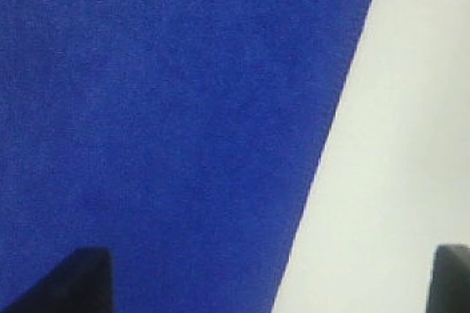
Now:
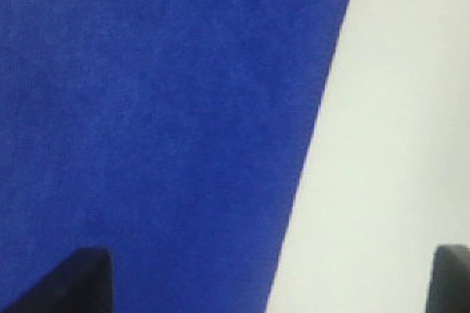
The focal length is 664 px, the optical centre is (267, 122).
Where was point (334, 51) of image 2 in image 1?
[361, 30]
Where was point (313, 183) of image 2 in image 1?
[330, 172]
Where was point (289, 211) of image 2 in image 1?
[303, 200]
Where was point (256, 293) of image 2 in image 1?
[263, 285]
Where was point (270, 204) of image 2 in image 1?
[283, 192]
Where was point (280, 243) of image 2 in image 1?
[291, 234]
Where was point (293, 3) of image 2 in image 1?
out of view
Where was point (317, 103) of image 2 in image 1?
[339, 86]
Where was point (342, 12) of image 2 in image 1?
out of view
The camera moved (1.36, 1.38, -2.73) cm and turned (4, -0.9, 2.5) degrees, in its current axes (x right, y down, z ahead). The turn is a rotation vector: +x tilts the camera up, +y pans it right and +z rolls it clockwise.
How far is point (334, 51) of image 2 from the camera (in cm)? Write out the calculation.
Match in image 1: (361, 30)
Lens distortion: small
Without the rotation = (361, 30) rotated by (-4, 0.9, -2.5) degrees = (368, 72)
Disparity in x = 368 - 334 = 34 px
Pixels from centre = 368 - 267 = 101 px
Depth = (focal length * move right - pixels from centre * move ahead) / disparity = (664 * 1.36 - 101 * (-2.73)) / 34 = (903.04 - (-275.73)) / 34 = 1178.77 / 34 = 34.7 cm
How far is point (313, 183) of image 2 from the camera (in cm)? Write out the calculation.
Match in image 1: (330, 172)
Lens distortion: small
Without the rotation = (330, 172) rotated by (-4, 0.9, -2.5) degrees = (344, 216)
Disparity in y = 216 - 183 = 33 px
Pixels from centre = 216 - 122 = 94 px
Depth = (focal length * move down - pixels from centre * move ahead) / disparity = (664 * 1.38 - 94 * (-2.73)) / 33 = (916.32 - (-256.62)) / 33 = 1172.94 / 33 = 35.5 cm
